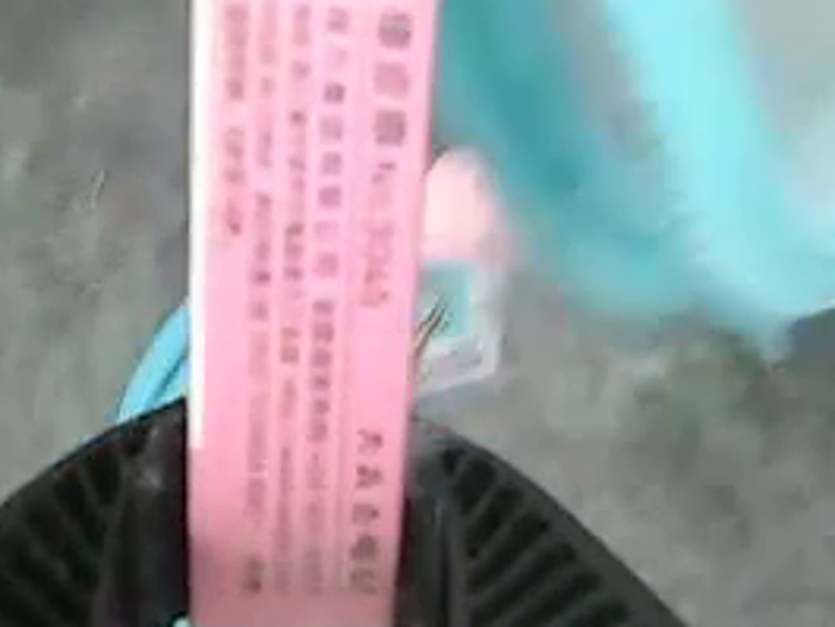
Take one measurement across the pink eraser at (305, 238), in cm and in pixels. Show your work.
Actual size ≈ 1.8 cm
Edges: (190, 234), (416, 243)
Size in pixels = √((416 - 190)² + (243 - 234)²) = 226 px
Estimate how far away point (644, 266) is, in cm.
22.6
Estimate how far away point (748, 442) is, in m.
0.235
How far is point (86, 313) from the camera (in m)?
0.222
